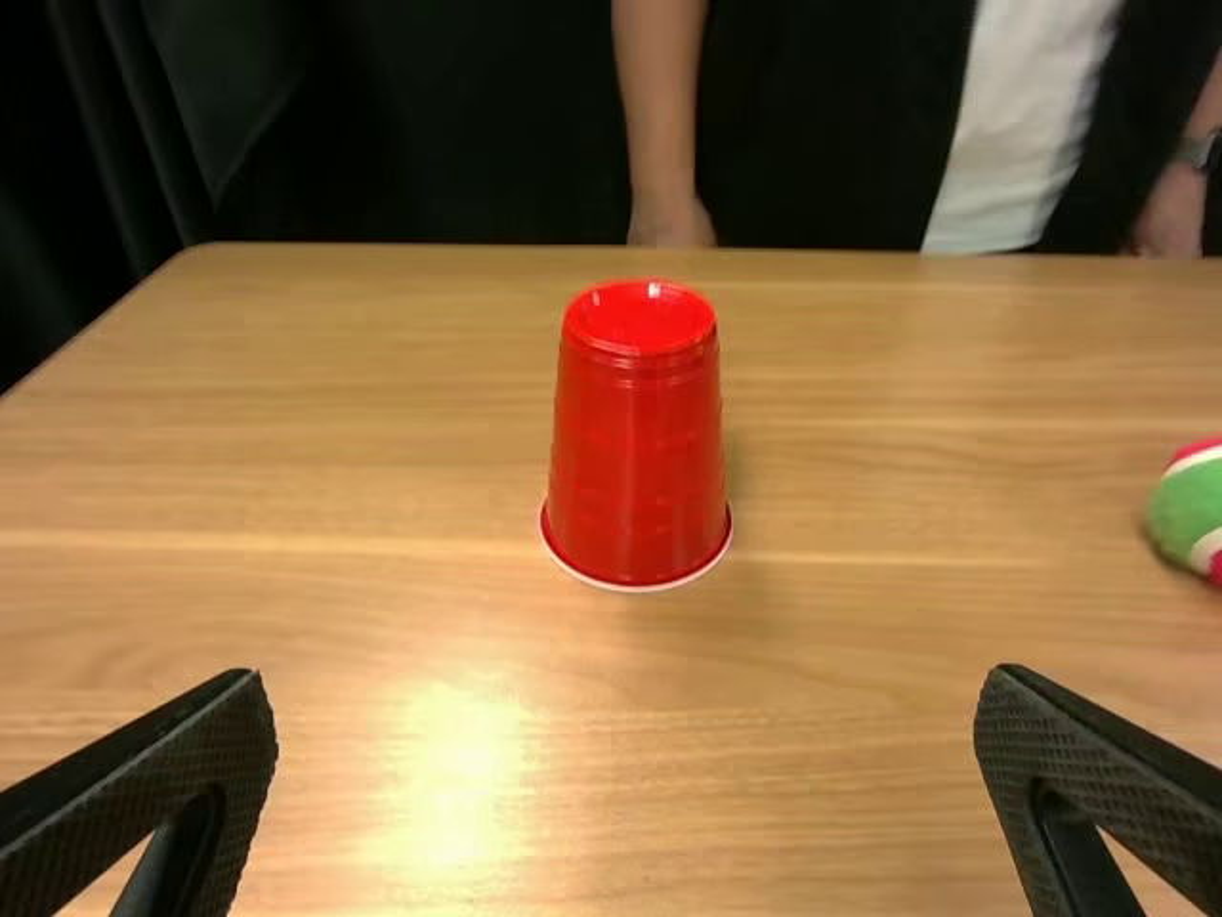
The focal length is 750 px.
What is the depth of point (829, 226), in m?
0.658
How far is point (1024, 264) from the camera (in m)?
0.603
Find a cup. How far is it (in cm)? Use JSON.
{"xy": [634, 520], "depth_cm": 31.8}
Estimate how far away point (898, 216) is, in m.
0.648
